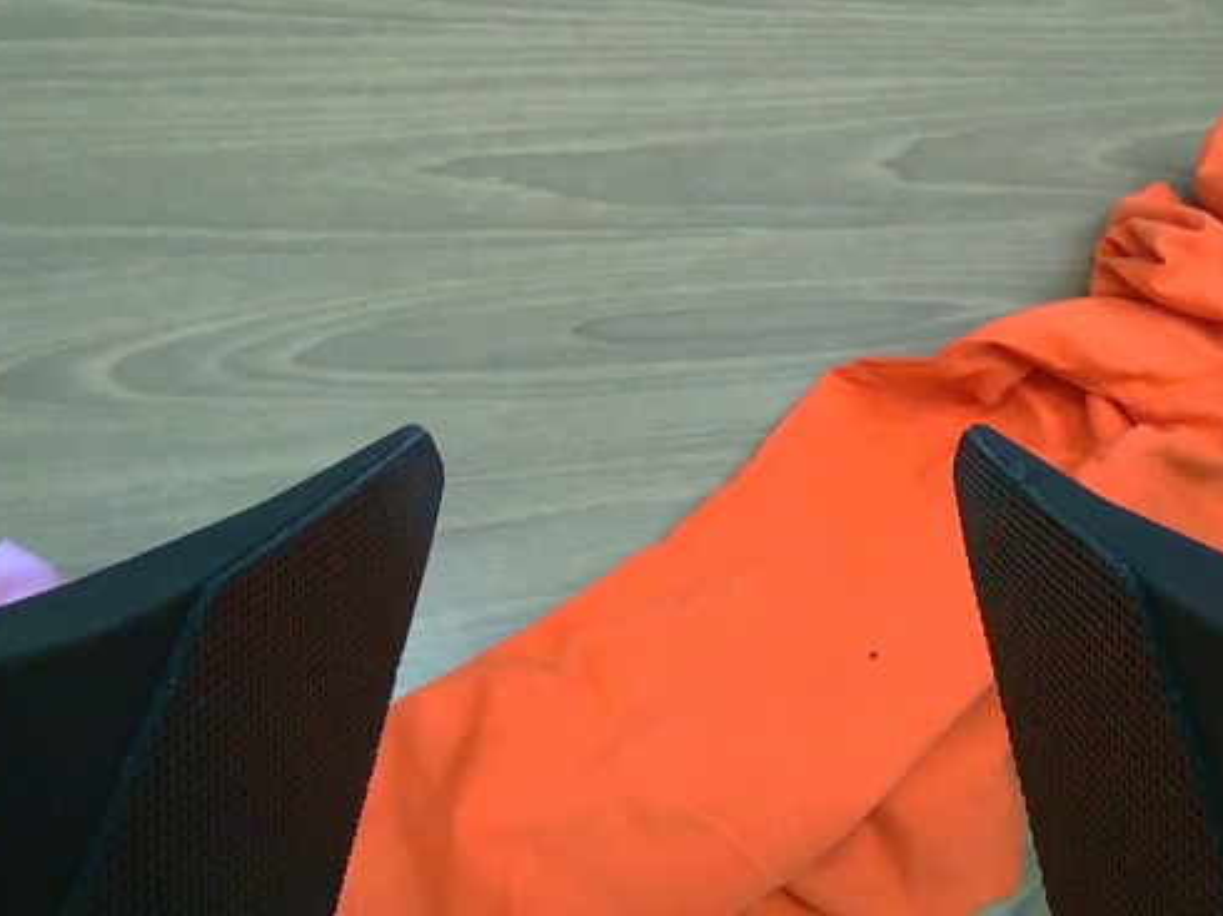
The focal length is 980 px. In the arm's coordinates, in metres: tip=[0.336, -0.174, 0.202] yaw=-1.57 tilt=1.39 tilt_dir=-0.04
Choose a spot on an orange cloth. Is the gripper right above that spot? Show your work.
Orange cloth: pixel (757, 722)
Where the gripper would land: (598, 652)
Offset right in the picture ≈ 0.045 m
Offset up in the picture ≈ -0.019 m
Picture right, in the arm's axes = (cos(yaw), sin(yaw)) = (cos(-1.57), sin(-1.57)) = (0.001, -1.000)
Picture up, in the arm's axes = (-sin(yaw), cos(yaw)) = (1.000, 0.001)
Move = offset right * picture right + offset up * picture up = 0.045 * (0.001, -1.000) + (-0.019) * (1.000, 0.001) = (-0.019, -0.045) m
Goal = tip + move = (0.336, -0.174) + (-0.019, -0.045) = (0.317, -0.219) m
Distance to move = sqrt((-0.019)^2 + (-0.045)^2) = 0.049 m
Lined up (within 0.02 m)? 0.049 >= 0.02, so no
